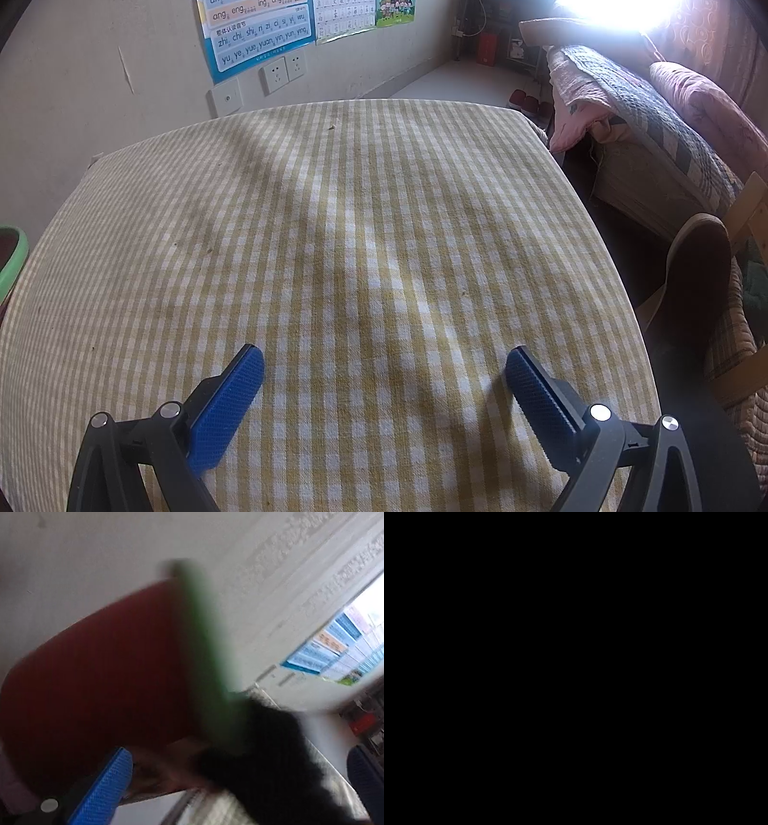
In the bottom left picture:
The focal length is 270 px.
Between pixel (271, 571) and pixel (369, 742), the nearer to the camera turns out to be pixel (271, 571).
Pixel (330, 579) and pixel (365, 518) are 191 millimeters apart.
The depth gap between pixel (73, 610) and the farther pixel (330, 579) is 172 millimeters.
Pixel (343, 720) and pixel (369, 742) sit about 403 millimeters from each other.
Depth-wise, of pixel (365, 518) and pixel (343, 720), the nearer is pixel (365, 518).
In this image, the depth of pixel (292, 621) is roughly 679 millimeters.
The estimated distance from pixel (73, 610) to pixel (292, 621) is 546 millimeters.
